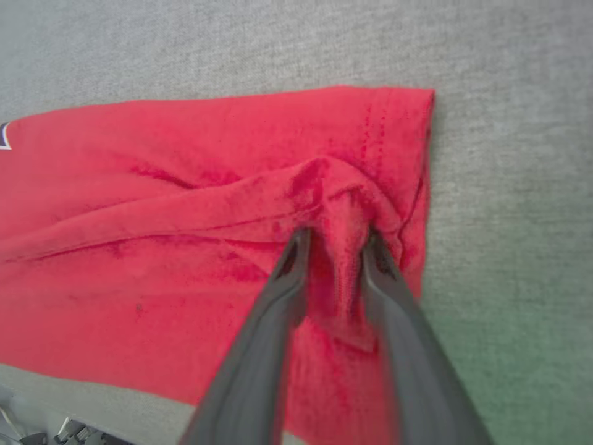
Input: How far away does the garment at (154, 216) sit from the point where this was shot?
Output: 128 millimeters
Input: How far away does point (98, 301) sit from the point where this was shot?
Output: 159 millimeters
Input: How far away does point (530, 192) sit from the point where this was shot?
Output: 80 millimeters
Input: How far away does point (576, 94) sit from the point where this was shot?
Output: 75 millimeters
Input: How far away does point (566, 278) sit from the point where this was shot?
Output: 75 millimeters
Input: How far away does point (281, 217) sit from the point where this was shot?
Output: 108 millimeters
